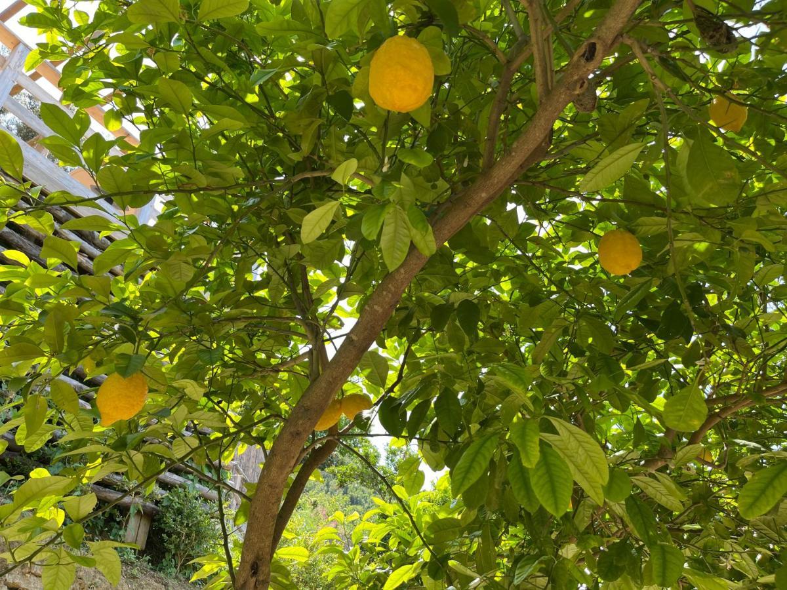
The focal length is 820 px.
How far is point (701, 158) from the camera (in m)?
0.866
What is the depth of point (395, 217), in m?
0.889
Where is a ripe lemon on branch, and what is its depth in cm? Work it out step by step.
Position in the image: (401, 75)
Edge pixels: (397, 111), (405, 36)
Span in the image = √((405 - 397)² + (111 - 36)²) = 75 px
Actual span ≈ 8.0 cm
Depth = focal length · actual span / span in the image = 820 · 8.0 / 75 = 87.5 cm
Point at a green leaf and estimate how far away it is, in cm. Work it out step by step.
Position in the image: (581, 457)
Edge pixels: (550, 416), (603, 503)
Span in the image = √((603 - 550)² + (503 - 416)²) = 102 px
Actual span ≈ 10.3 cm
Depth = focal length · actual span / span in the image = 820 · 10.3 / 102 = 82.8 cm
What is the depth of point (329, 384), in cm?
105.3
